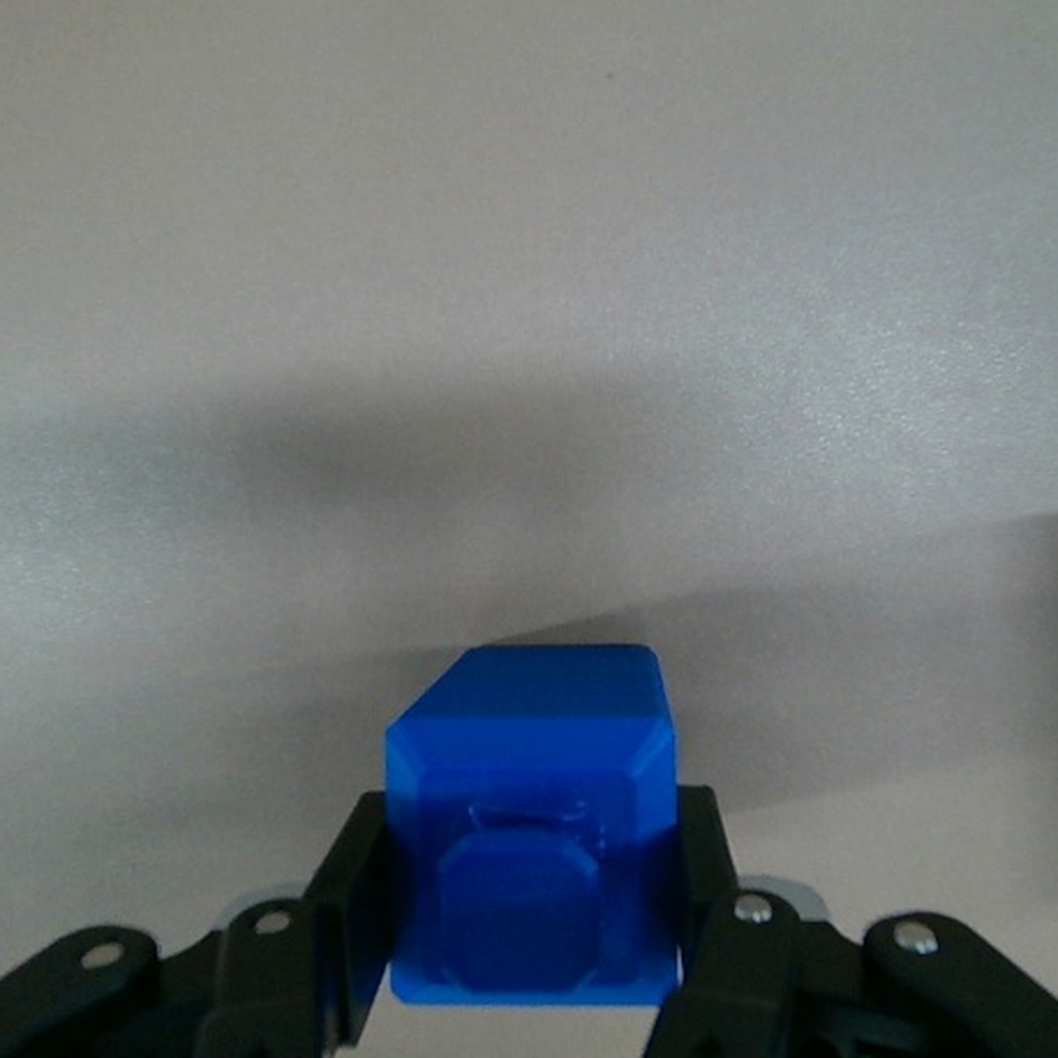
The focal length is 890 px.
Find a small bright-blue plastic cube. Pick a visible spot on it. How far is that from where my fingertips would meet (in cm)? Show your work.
Where the fingertips would meet: at (543, 810), depth ≈ 15.5 cm
Small bright-blue plastic cube: at (530, 770), depth ≈ 12.9 cm
Ahead = object depth − fingertip depth = 12.9 − 15.5 = -2.6 cm
Right of the fingertips ≈ 0.0 cm
Down from the fingertips ≈ -1.5 cm
Straight-line distance = √(ahead² + right² + down²) = √((-2.6)² + 0.0² + (-1.5)²) = 3.0 cm
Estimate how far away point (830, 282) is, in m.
0.20
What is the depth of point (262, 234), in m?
0.20
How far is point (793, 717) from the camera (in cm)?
20.4
